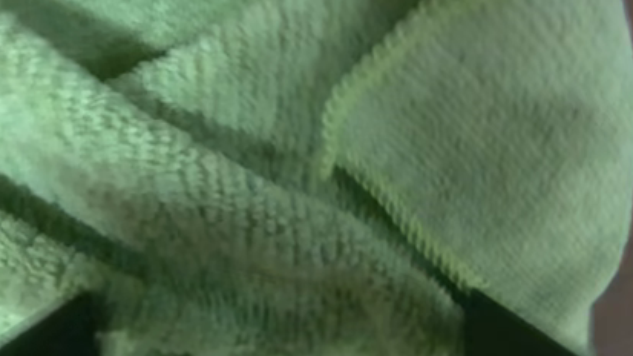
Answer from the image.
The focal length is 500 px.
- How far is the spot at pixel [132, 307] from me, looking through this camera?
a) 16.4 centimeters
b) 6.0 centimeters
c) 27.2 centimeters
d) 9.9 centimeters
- d)
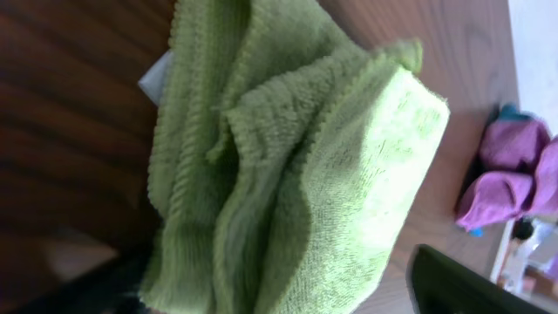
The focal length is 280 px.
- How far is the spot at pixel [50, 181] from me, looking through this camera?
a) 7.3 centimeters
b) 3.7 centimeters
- a)
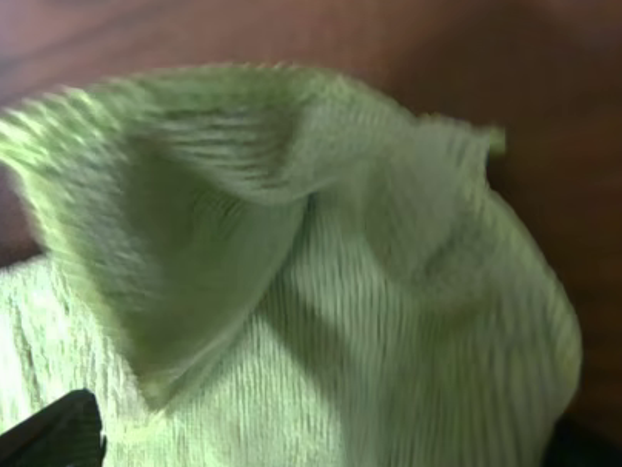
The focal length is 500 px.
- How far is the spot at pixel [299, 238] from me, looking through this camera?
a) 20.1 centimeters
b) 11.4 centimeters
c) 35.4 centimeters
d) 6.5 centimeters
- b)
